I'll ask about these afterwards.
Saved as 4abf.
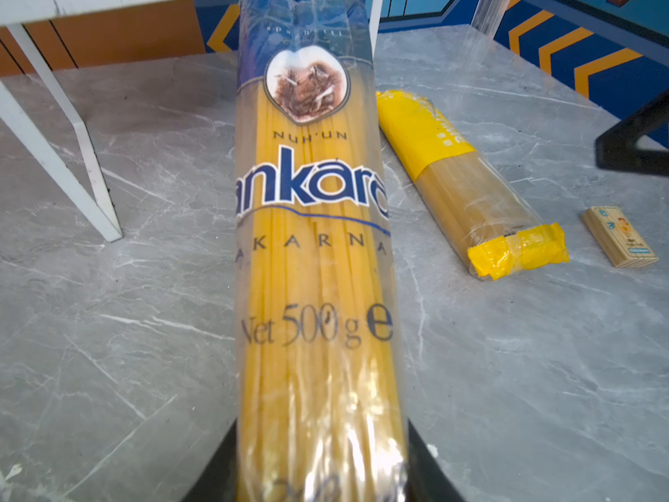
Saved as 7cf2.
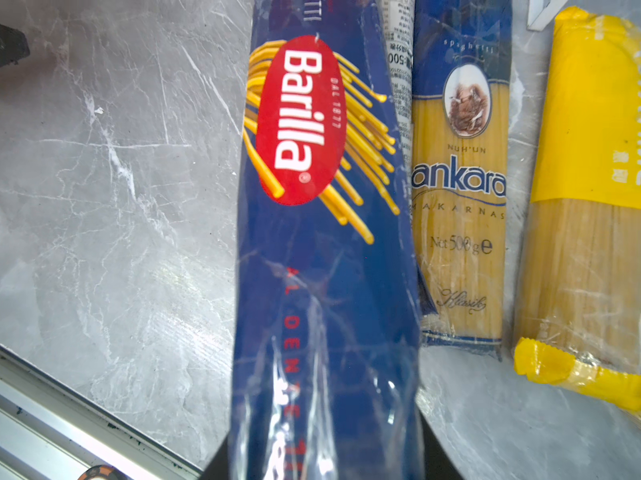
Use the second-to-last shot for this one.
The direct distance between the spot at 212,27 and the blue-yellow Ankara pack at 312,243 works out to 55.1 cm.
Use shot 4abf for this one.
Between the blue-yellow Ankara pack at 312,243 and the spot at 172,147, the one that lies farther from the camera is the spot at 172,147.
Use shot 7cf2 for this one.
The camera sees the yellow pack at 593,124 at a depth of 18.2 cm.
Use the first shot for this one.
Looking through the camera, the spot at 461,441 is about 18.7 cm away.
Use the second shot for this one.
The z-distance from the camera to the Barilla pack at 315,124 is 8.7 cm.
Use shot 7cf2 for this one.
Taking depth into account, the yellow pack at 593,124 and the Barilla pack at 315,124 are 22.7 cm apart.
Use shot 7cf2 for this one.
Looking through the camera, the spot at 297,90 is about 9.2 cm away.
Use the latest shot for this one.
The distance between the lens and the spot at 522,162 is 21.3 cm.
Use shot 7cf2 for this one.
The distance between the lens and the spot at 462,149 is 18.9 cm.
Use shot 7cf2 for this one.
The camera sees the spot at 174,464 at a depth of 22.2 cm.
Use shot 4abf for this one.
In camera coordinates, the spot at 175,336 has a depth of 20.7 cm.
